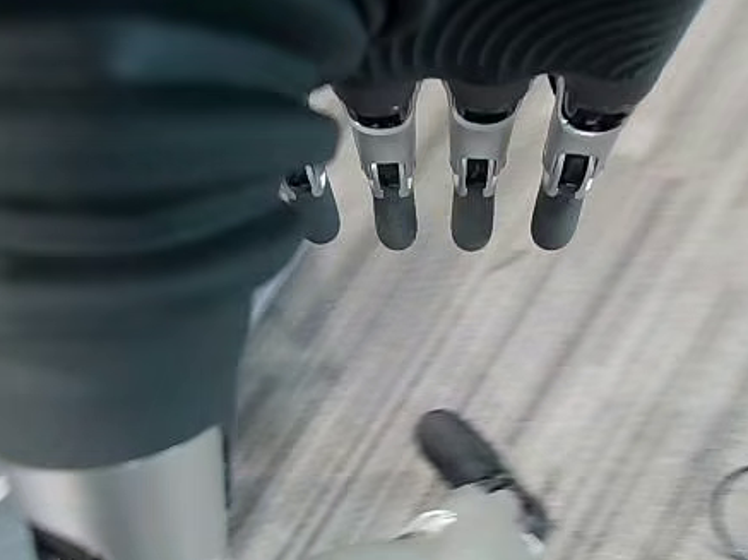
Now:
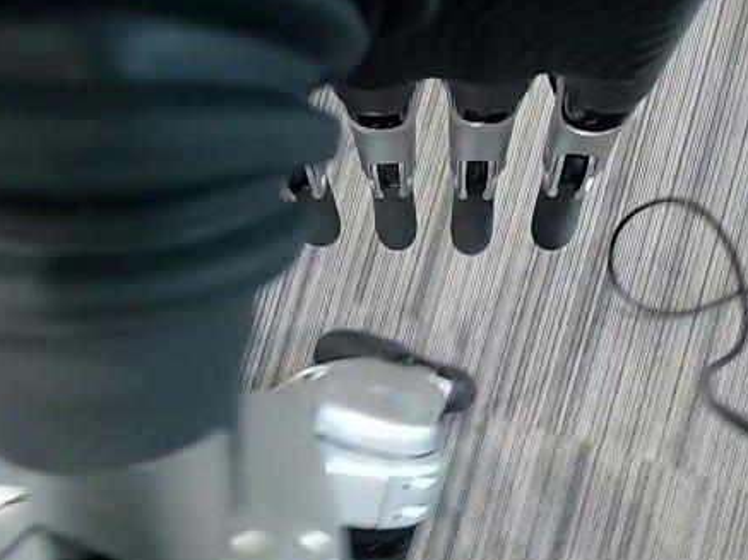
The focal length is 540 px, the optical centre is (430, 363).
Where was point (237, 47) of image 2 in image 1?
on the gripper
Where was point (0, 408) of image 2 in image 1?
on the gripper
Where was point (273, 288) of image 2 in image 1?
[392, 390]
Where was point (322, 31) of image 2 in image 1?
on the gripper
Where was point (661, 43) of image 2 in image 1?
on the gripper
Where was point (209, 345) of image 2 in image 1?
on the gripper
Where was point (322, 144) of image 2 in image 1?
on the gripper
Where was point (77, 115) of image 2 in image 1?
on the gripper
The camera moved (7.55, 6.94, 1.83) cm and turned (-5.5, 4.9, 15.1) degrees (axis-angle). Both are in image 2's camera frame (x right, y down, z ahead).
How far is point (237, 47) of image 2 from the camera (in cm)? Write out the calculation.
Same point in image 1: it moves with the camera, so can't triangulate
Depth: about 5.0 cm
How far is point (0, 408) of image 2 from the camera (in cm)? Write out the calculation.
Same point in image 1: it moves with the camera, so can't triangulate
Depth: about 5.6 cm
